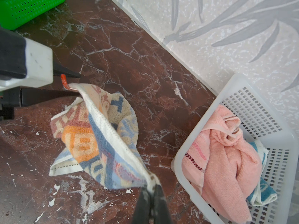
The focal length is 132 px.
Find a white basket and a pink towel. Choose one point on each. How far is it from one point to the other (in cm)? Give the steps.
White basket: pixel (257, 111), depth ≈ 40.2 cm
Pink towel: pixel (225, 160), depth ≈ 30.7 cm
Offset across the image ≈ 18.8 cm
Depth offset = 40.2 - 30.7 = 9.5 cm
Total distance = sqrt(offset across the image^2 + depth offset^2) = sqrt(18.8^2 + 9.5^2) = 21.1 cm
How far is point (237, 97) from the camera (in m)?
0.412
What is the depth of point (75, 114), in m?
0.236
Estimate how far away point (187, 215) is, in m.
0.317
